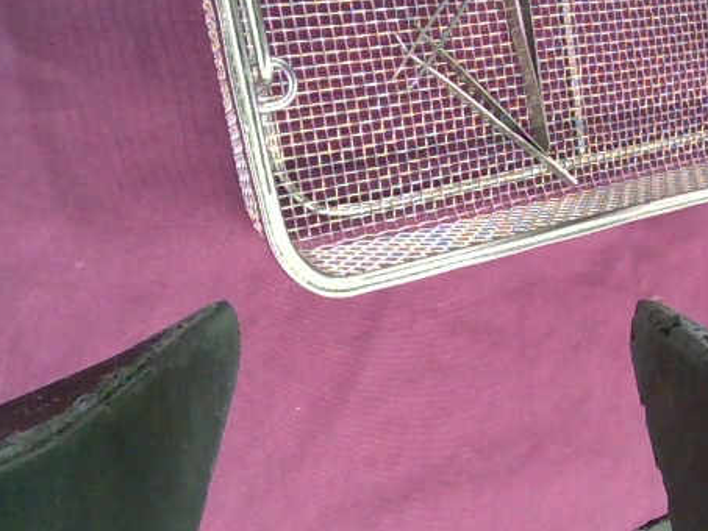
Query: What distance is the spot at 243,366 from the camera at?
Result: 29.2 cm.
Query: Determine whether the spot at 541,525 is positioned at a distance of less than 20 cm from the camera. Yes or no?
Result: No.
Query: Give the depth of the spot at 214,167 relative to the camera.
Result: 27.7 cm.
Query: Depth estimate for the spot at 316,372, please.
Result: 30.3 cm.
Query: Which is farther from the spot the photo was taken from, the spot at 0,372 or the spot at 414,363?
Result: The spot at 414,363.
